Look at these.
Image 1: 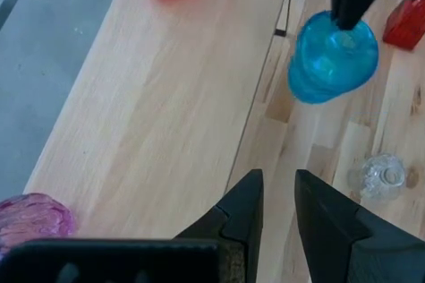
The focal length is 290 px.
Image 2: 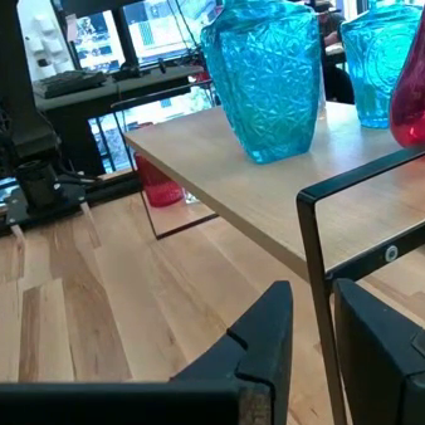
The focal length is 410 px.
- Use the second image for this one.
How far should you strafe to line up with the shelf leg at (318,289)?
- Right by 0.7 centimetres
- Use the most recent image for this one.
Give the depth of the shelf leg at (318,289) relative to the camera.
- 16.7 centimetres
